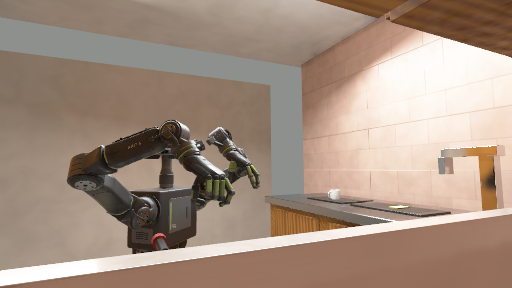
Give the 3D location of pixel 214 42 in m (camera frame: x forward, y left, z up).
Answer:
(3.189, 0.468, 1.144)

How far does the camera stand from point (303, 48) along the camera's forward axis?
3369 mm

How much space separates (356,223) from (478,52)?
143.1 cm

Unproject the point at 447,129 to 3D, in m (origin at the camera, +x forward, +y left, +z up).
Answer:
(2.096, -1.418, 0.107)

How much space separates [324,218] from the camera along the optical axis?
2188mm

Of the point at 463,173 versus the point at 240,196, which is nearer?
the point at 463,173

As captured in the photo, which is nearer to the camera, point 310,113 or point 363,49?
point 363,49

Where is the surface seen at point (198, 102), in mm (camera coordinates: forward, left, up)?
(4475, 909, 656)

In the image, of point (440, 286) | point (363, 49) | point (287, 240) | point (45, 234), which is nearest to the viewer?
point (287, 240)

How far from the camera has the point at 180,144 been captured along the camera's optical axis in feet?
2.372

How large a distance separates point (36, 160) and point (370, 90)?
4.017 m

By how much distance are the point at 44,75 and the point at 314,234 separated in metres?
4.460

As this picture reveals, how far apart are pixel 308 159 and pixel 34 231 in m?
3.524

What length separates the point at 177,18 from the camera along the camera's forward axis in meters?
2.673

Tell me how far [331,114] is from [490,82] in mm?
1580

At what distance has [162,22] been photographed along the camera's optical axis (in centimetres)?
274.4

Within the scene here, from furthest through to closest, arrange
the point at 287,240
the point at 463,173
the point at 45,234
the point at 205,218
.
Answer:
the point at 205,218 → the point at 45,234 → the point at 463,173 → the point at 287,240

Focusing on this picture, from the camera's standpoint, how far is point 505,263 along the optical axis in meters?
0.433

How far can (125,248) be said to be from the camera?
152.87 inches

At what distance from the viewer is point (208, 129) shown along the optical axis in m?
4.508

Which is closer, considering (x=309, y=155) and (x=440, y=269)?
(x=440, y=269)

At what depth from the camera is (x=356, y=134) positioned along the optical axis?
2.924 meters

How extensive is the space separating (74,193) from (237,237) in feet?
7.892
